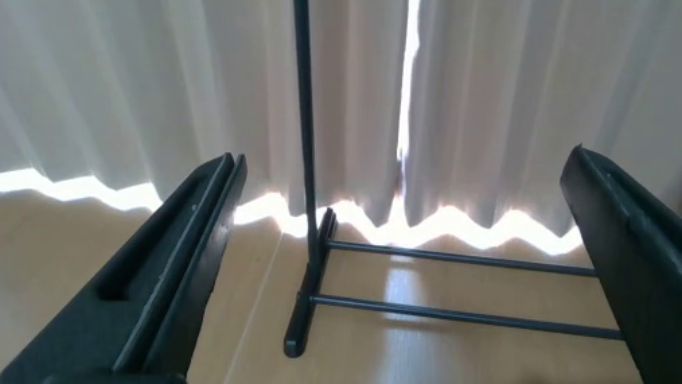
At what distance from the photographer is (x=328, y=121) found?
1026 mm

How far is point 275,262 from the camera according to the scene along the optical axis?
42.69 inches

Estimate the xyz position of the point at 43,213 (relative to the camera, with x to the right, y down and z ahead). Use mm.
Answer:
(-796, 57, 1228)

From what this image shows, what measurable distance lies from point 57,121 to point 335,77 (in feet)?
2.371

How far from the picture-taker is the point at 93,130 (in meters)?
1.129

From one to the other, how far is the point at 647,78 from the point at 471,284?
0.563 metres

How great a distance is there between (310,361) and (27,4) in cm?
94.2

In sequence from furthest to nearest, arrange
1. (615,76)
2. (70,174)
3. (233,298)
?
(70,174) → (233,298) → (615,76)

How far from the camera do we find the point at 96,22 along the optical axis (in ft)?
3.098

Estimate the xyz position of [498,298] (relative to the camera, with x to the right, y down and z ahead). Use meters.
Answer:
(0.356, 0.240, 0.978)

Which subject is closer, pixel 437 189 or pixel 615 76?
pixel 615 76

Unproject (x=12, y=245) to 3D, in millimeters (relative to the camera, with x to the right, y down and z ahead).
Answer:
(-815, 134, 1144)

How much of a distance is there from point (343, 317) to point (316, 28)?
60.8 cm

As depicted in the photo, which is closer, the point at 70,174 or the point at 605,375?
the point at 605,375

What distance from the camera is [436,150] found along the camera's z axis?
1.004 meters

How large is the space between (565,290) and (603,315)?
91mm

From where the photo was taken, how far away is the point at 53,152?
1208mm

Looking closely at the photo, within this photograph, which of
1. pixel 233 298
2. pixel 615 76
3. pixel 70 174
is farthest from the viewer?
pixel 70 174

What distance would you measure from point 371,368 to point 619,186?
77.4 centimetres

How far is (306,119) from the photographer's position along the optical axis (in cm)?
81.3

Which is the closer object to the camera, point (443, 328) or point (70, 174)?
point (443, 328)

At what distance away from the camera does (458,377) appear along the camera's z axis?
84.7 cm

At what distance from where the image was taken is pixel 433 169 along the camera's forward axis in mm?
1034
